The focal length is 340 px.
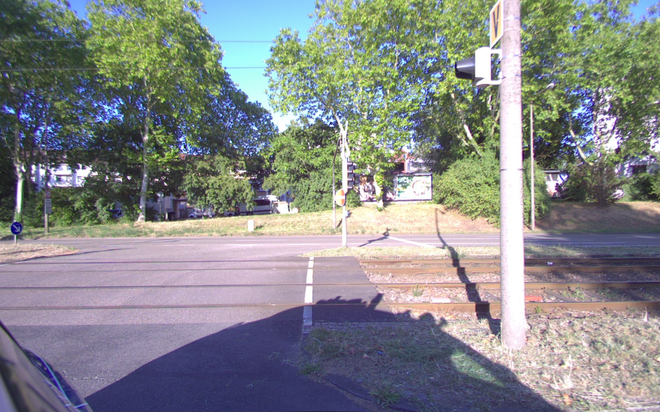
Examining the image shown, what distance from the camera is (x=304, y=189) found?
116ft

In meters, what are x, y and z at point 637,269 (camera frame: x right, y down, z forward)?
(7.83, 1.58, 8.58)

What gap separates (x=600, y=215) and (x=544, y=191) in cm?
632

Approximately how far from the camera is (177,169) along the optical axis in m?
30.5

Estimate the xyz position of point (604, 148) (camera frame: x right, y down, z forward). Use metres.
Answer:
(24.46, -4.78, 30.03)

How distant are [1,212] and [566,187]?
5984 cm

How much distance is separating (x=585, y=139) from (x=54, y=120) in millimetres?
54946

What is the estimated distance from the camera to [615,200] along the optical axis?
96.1ft

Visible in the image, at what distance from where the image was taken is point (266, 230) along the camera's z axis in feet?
86.3

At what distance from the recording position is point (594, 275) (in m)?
8.36

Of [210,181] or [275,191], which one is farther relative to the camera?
[275,191]

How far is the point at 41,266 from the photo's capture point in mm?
9486

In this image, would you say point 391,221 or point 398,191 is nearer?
point 391,221

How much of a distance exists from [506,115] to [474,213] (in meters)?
26.3

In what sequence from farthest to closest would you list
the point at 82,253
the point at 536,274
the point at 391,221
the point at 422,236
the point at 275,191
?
the point at 275,191 > the point at 391,221 > the point at 422,236 > the point at 82,253 > the point at 536,274

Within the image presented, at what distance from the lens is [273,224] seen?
27.9m

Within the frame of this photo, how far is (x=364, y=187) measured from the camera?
1416 inches

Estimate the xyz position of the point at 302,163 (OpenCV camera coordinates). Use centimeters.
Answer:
(-228, -400, 3457)

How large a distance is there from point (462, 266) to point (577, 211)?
88.9 feet

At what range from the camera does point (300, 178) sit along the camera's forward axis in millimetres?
36260

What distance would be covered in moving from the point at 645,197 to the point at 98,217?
57.4m

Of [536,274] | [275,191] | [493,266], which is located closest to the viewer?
[536,274]

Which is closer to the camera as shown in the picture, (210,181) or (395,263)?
(395,263)
